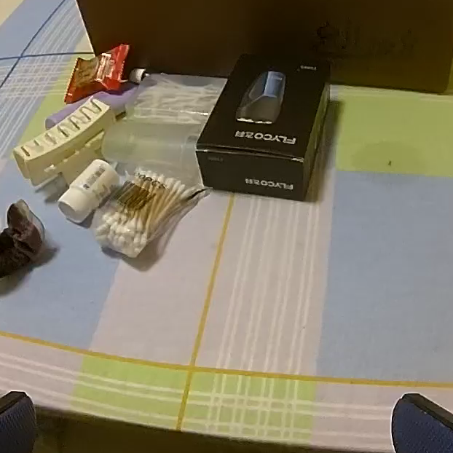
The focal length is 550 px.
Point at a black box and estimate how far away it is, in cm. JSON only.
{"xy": [258, 143], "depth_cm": 37.4}
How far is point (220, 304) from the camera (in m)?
0.358
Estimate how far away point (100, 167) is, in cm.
40.8
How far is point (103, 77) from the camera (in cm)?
47.7
